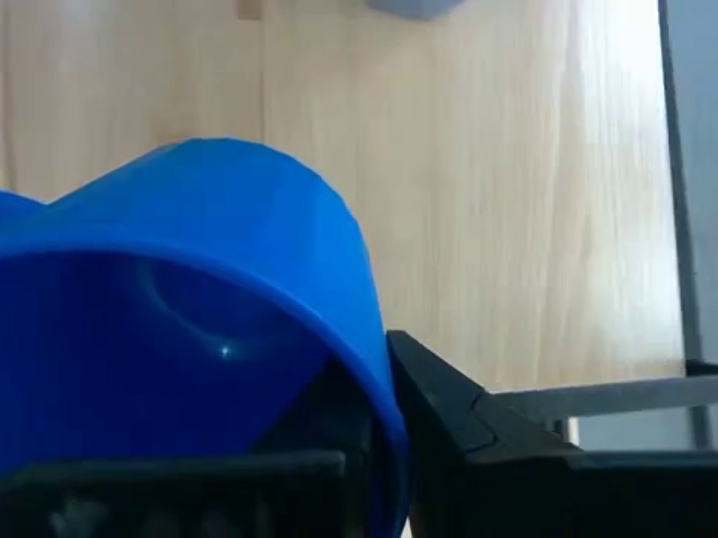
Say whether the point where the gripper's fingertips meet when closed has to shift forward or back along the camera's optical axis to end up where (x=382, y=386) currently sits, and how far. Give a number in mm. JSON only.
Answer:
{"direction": "back", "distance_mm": 39}

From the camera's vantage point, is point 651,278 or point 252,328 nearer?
point 252,328

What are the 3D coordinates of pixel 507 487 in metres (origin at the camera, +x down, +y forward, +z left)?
(0.022, 0.050, -0.015)

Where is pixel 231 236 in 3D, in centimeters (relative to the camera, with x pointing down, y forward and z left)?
(-0.5, 7.1, 1.9)

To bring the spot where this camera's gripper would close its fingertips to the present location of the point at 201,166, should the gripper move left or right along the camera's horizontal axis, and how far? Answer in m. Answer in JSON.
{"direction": "left", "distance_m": 0.043}

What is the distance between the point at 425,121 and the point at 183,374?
0.448 ft

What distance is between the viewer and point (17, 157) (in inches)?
11.42

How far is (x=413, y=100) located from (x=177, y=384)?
143mm

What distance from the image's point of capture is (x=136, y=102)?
312mm

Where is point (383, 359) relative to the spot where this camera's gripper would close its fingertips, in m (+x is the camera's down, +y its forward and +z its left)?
(-0.004, -0.027, 0.003)

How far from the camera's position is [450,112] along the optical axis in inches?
8.17

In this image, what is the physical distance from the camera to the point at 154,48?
1.042 feet

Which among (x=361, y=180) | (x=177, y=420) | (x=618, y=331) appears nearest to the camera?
(x=177, y=420)

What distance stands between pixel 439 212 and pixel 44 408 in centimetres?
15.1

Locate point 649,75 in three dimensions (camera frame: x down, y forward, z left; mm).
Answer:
(-94, 240, -141)

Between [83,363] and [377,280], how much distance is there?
0.108 meters

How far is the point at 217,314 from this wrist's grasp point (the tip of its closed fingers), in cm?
6.5

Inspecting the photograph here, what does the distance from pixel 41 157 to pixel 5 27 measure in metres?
0.084

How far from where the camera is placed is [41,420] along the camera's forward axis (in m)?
0.105

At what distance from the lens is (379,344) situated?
0.280 feet

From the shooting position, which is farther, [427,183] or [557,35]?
[557,35]

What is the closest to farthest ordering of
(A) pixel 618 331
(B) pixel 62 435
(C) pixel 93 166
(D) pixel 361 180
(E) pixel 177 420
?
1. (B) pixel 62 435
2. (E) pixel 177 420
3. (D) pixel 361 180
4. (A) pixel 618 331
5. (C) pixel 93 166

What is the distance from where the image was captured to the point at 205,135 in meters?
0.323

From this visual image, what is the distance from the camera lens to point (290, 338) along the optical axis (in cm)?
15.0

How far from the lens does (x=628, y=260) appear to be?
228 millimetres

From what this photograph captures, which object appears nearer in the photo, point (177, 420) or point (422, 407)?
point (422, 407)
